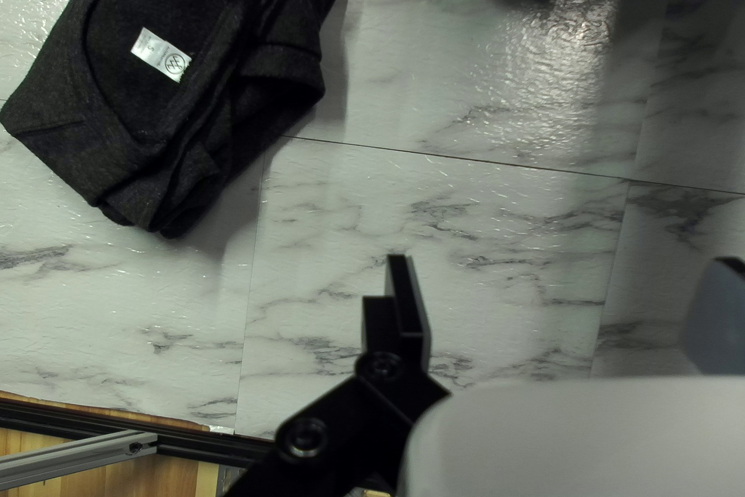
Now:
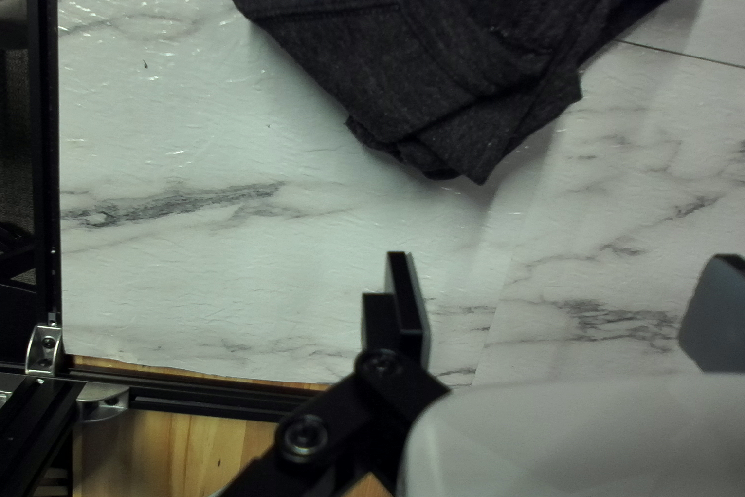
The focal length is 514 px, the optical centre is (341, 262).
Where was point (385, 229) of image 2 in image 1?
[147, 279]
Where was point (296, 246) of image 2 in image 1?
[83, 292]
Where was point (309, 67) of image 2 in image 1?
[46, 163]
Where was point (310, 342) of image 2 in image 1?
[100, 370]
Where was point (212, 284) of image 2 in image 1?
[26, 322]
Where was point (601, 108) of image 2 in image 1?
[291, 184]
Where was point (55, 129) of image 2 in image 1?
out of view
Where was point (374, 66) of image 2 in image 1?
[76, 159]
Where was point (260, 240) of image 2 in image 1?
[57, 288]
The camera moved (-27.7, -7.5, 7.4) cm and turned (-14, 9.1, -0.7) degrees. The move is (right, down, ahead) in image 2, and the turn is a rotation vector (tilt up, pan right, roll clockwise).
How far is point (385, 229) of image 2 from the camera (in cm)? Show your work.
Same point in image 1: (147, 279)
Lens distortion: small
Corrected for the turn = (147, 279) rotated by (14, -9.1, 0.7) degrees = (41, 145)
Shift in x = 41 - 385 = -344 px
Pixels from centre = 41 - 341 = -300 px
Depth = (focal length · move right - pixels from centre · move ahead) / shift = (514 · (-27.7) - (-300) · 7.4) / (-344) = (-14237.8 - (-2220)) / (-344) = -12017.8 / (-344) = 34.9 cm
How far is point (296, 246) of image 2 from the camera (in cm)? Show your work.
Same point in image 1: (83, 292)
Lens distortion: small
Corrected for the turn = (83, 292) rotated by (14, -9.1, 0.7) degrees = (-35, 157)
Shift in x = -35 - 296 = -331 px
Pixels from centre = -35 - 341 = -376 px
Depth = (focal length · move right - pixels from centre · move ahead) / shift = (514 · (-27.7) - (-376) · 7.4) / (-331) = (-14237.8 - (-2782.4)) / (-331) = -11455.4 / (-331) = 34.6 cm
